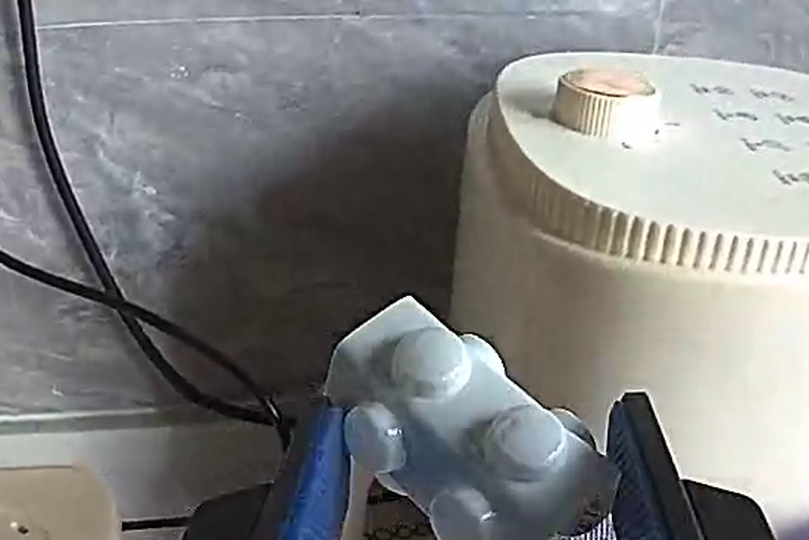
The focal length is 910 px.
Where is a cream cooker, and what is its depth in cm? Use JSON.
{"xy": [736, 339], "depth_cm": 25.0}
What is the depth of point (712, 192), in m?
0.272
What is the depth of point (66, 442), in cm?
43.9
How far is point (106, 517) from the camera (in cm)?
41.4
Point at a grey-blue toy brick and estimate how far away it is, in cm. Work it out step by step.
Pixel: (465, 458)
Edge pixels: (413, 502), (524, 392)
Size in the image = sqrt((524 - 413)^2 + (502 - 392)^2) = 156 px
Actual size ≈ 2.1 cm
Depth = focal length * actual size / size in the image = 910 * 2.1 / 156 = 12.2 cm
